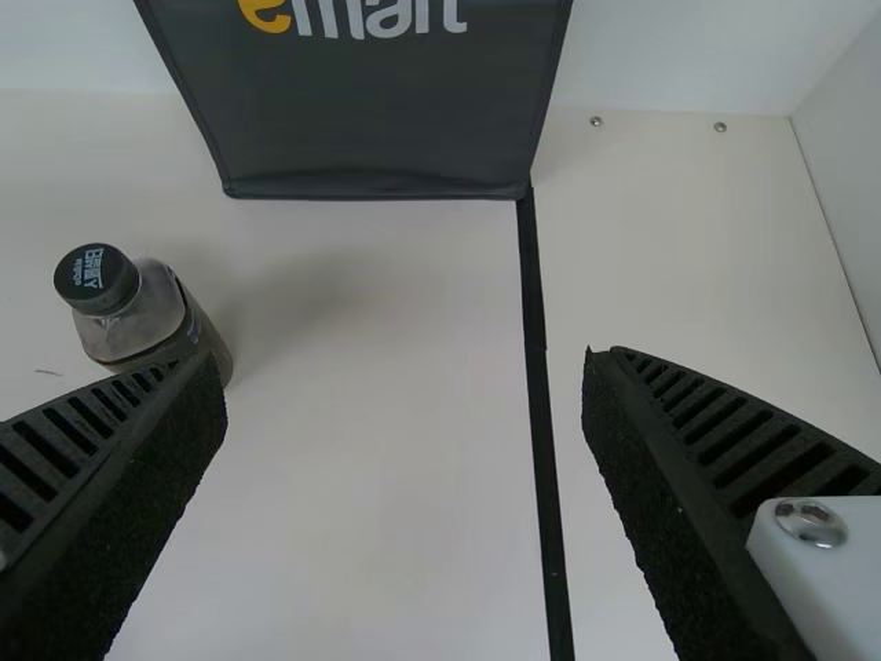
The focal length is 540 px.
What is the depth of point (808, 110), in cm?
57.4
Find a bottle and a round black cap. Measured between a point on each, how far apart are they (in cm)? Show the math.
Bottle: pixel (139, 317), depth ≈ 32.5 cm
Round black cap: pixel (97, 278), depth ≈ 29.9 cm
Gap in the image plane ≈ 2.3 cm
Depth gap = 32.5 - 29.9 = 2.6 cm
Total distance = √(gap in the image plane² + depth gap²) = √(2.3² + 2.6²) = 3.5 cm
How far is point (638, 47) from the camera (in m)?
0.53
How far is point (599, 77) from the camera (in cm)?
56.2
